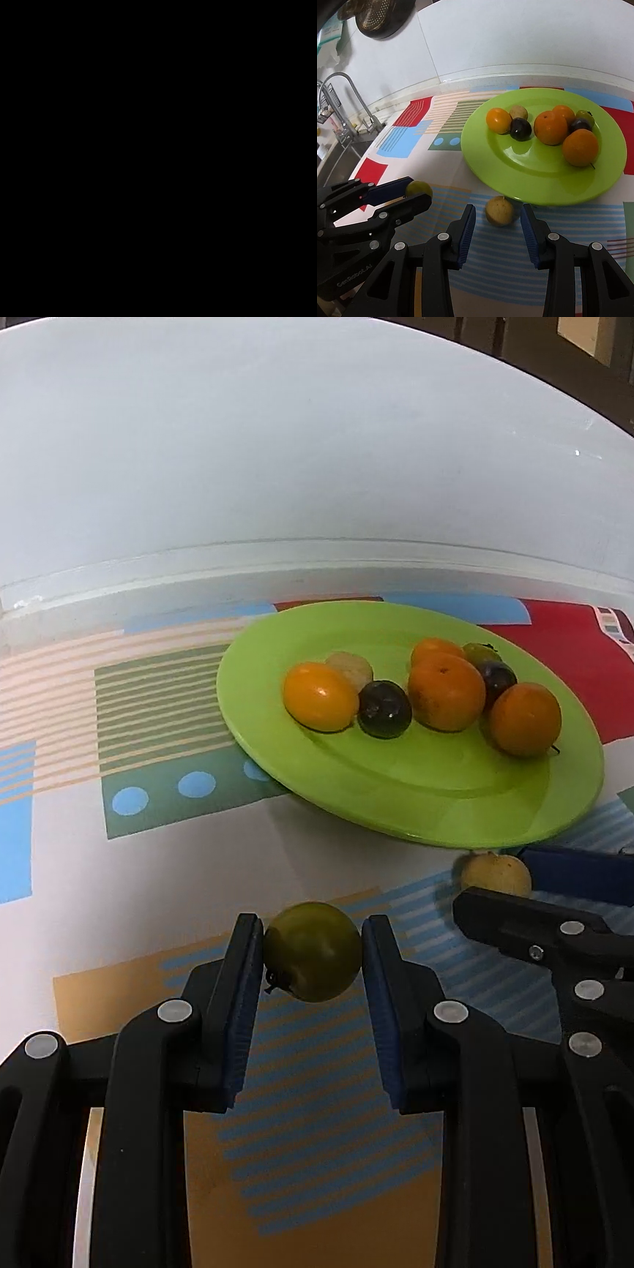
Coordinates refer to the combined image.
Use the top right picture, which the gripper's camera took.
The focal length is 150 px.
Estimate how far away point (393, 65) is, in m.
0.260
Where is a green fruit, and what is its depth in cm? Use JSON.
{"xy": [419, 188], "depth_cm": 12.7}
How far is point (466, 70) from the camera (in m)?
0.270
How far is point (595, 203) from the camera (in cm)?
12.5
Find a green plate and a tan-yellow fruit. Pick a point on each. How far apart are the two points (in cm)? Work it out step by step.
Green plate: pixel (519, 180), depth ≈ 14.2 cm
Tan-yellow fruit: pixel (499, 210), depth ≈ 11.8 cm
Gap in the image plane ≈ 3.0 cm
Depth gap = 14.2 - 11.8 = 2.4 cm
Straight-line distance = √(gap in the image plane² + depth gap²) = √(3.0² + 2.4²) = 3.8 cm
